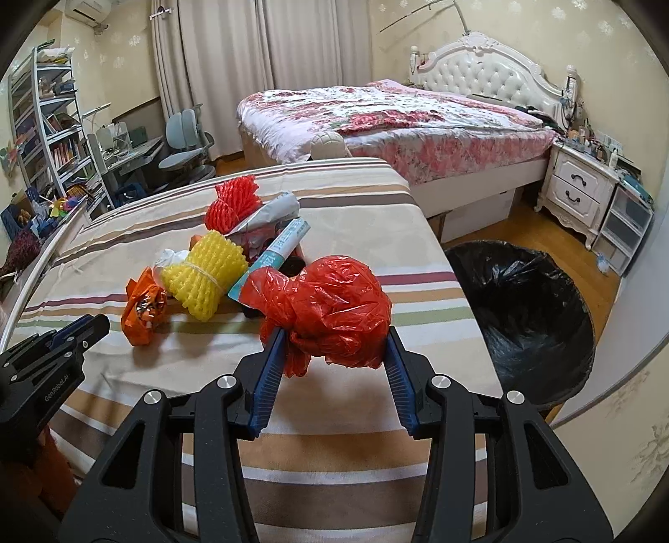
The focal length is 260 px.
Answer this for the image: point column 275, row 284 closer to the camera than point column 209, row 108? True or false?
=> true
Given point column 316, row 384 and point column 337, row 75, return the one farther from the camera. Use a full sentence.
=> Between point column 316, row 384 and point column 337, row 75, the greater distance from the camera belongs to point column 337, row 75.
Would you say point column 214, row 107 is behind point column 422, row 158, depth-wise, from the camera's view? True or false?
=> true
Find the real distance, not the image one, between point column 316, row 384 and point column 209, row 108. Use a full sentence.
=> The real-world distance between point column 316, row 384 and point column 209, row 108 is approximately 292.3 cm.
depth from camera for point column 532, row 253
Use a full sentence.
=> The camera is separated from point column 532, row 253 by 31.7 cm.
